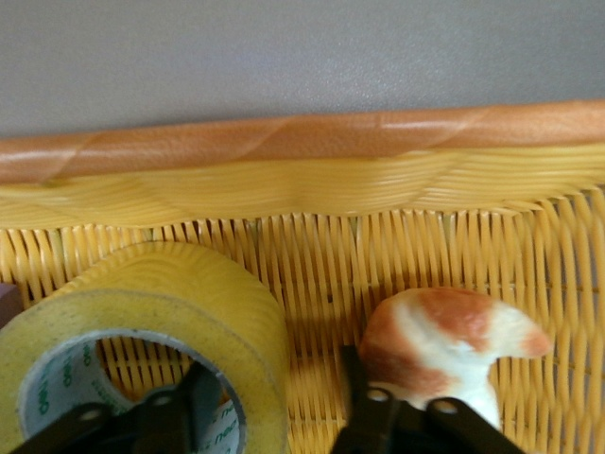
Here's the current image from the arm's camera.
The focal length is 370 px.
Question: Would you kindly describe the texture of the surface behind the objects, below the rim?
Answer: It has a woven, wicker-like texture made of many thin, closely spaced strands.

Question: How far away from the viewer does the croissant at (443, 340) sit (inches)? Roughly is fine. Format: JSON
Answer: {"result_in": 5}

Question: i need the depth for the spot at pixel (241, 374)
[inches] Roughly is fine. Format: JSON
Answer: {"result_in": 5}

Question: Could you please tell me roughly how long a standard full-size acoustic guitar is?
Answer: A standard full-size acoustic guitar is roughly one metre long.

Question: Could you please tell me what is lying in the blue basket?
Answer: The basket is actually yellow, with a brownish-orange rim, and it has a roll of tape and a croissant-like item in it.

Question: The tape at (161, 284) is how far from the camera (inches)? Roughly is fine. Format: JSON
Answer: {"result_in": 5}

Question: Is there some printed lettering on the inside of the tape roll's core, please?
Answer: Yes, there is.

